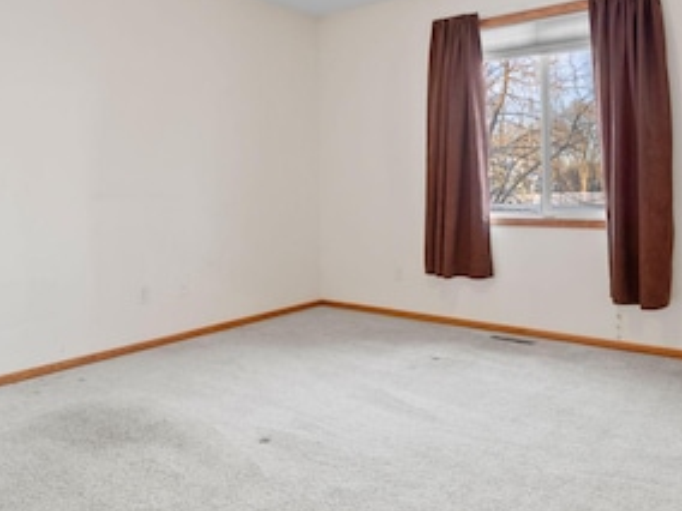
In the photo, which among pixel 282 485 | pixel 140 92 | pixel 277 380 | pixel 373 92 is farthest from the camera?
pixel 373 92

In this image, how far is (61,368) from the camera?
374 centimetres

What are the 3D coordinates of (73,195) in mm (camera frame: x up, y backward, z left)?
(395, -3767, 1608)

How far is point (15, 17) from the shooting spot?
3.40 metres

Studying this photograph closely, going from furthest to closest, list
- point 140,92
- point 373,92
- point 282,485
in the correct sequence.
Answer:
point 373,92 → point 140,92 → point 282,485

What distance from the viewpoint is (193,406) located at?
9.92 feet

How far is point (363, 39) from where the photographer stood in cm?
487

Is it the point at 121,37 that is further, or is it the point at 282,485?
the point at 121,37

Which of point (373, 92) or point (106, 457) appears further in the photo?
point (373, 92)

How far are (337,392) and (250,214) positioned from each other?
2.07 m

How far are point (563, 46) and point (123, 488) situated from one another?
360cm

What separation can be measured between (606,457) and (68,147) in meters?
3.35

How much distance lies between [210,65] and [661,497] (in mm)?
3866

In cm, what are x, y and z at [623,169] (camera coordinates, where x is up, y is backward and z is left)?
(54, -342, -173)

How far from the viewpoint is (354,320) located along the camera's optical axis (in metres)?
4.79

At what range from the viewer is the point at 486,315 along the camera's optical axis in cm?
436

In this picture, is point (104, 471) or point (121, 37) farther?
point (121, 37)

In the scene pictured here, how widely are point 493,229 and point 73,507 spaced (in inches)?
121

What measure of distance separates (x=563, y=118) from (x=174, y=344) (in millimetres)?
3121

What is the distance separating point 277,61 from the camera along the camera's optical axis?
4.88 metres

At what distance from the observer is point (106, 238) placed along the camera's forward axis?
3955mm

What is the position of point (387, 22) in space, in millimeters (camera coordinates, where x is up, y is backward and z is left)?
(1942, -4686, -408)

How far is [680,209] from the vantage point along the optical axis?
132 inches
